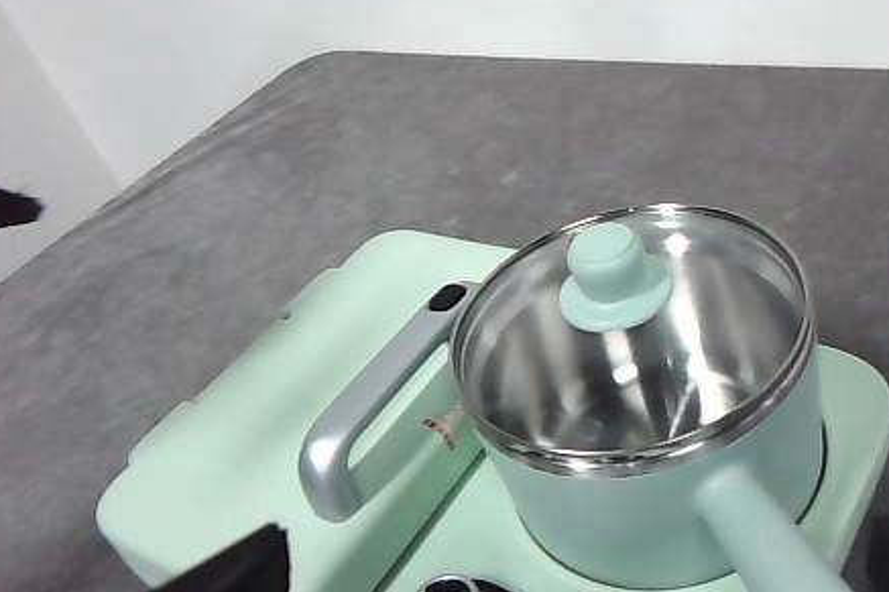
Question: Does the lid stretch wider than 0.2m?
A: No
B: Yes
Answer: A

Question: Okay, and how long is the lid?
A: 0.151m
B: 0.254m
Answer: A

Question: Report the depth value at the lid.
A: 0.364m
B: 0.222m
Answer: A

